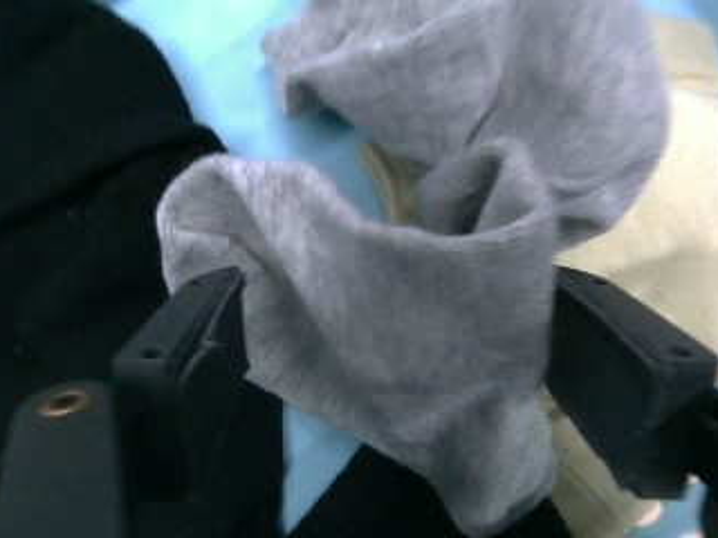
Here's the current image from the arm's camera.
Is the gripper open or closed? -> Open, around grey fabric
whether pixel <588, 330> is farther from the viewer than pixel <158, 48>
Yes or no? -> no
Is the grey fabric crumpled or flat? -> Crumpled
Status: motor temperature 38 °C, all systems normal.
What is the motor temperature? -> The motor temperature is 38 °C.
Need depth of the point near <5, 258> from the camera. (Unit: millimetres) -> From the viewpoint of this photo, the point near <5, 258> is 115 millimetres away.
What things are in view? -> Grey, black and cream fabric items on a light blue surface, along with dark gripper fingers.
